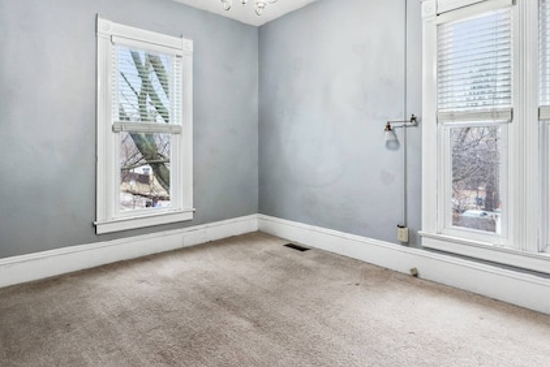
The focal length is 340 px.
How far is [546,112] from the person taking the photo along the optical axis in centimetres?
223

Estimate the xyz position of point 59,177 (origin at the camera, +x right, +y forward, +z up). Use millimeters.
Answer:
(-2019, 3518, 74)

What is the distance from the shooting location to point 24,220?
3.37m

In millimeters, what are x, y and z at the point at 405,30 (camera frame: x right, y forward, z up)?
(1242, 3040, 1446)

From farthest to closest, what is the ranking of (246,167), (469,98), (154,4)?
(246,167) → (154,4) → (469,98)

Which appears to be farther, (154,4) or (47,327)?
(154,4)

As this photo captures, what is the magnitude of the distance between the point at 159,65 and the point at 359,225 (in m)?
2.89

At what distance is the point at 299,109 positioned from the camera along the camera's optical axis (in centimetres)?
427

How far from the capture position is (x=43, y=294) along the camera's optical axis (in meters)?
3.09

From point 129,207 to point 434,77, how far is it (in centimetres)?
341

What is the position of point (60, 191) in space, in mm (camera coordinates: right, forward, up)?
(-2011, 3535, -62)

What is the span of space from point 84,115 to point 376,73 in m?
2.94

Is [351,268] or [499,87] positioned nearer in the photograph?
[499,87]

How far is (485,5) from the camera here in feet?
8.08

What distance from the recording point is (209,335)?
2340 mm

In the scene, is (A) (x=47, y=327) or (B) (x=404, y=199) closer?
(A) (x=47, y=327)

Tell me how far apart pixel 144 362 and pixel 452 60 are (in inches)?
122

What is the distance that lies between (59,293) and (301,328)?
2.08 meters

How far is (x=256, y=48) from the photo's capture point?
480 cm

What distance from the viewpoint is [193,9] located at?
419cm

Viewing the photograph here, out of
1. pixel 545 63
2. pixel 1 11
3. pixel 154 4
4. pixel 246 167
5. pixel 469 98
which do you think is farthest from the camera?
pixel 246 167

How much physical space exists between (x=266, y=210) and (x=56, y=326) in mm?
2771

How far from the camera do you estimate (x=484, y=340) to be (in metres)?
2.07
